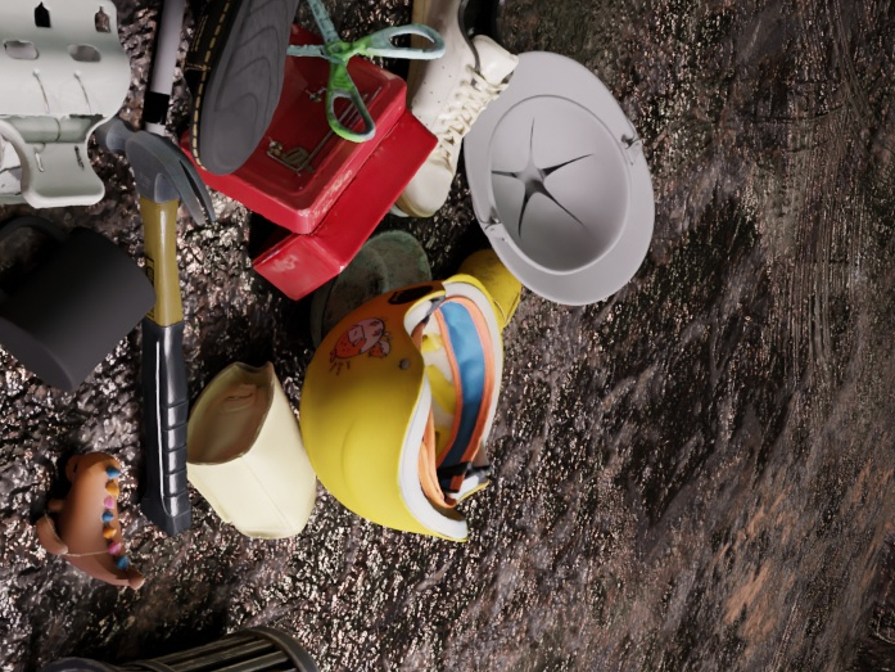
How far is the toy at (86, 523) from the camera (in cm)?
88.0
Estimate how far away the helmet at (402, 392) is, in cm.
102.7
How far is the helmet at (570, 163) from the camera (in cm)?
121.9
